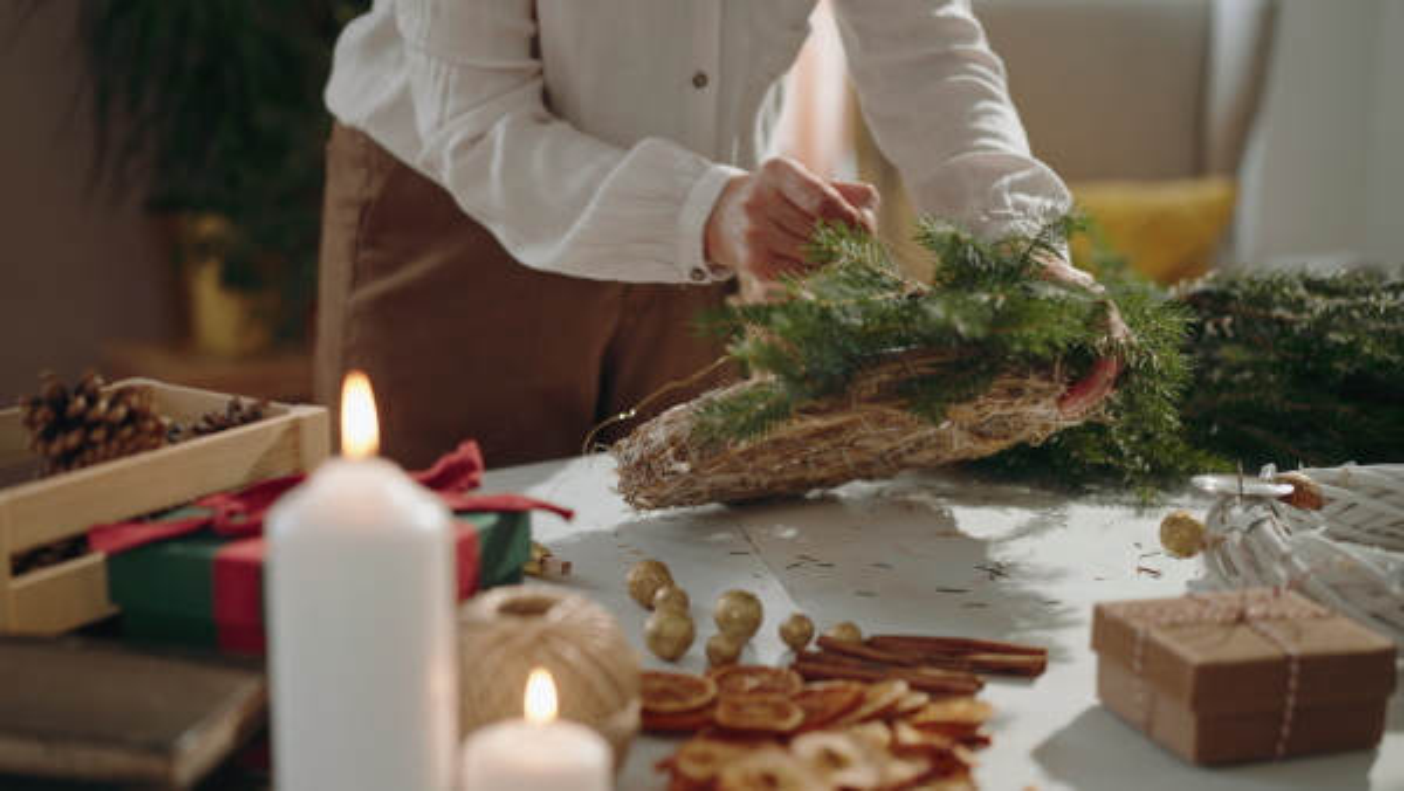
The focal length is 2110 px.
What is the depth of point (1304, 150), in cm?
384.5
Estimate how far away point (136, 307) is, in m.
3.337
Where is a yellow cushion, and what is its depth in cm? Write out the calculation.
Pixel: (1157, 223)
Endpoints: (1089, 216), (1227, 225)
Apparent span = √((1227 - 1089)² + (225 - 216)²) = 138 px
Actual span ≈ 19.7 cm
Distance = focal length · actual span / apparent span = 2110 · 19.7 / 138 = 301.2 cm
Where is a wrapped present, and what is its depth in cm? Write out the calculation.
Pixel: (230, 555)
Endpoints: (108, 583), (562, 509)
Apparent span = √((562 - 108)² + (583 - 509)²) = 460 px
Actual span ≈ 23.7 cm
Distance = focal length · actual span / apparent span = 2110 · 23.7 / 460 = 108.7 cm
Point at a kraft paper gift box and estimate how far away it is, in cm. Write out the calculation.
Pixel: (1243, 675)
Endpoints: (1098, 658), (1393, 689)
Apparent span = √((1393 - 1098)² + (689 - 658)²) = 297 px
Actual span ≈ 15.3 cm
Distance = focal length · actual span / apparent span = 2110 · 15.3 / 297 = 108.7 cm
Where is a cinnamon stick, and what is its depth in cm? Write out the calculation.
Pixel: (939, 658)
Endpoints: (820, 647), (1047, 665)
Apparent span = √((1047 - 820)² + (665 - 647)²) = 228 px
Actual span ≈ 12.9 cm
Distance = focal length · actual span / apparent span = 2110 · 12.9 / 228 = 119.4 cm
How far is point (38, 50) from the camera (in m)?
3.097
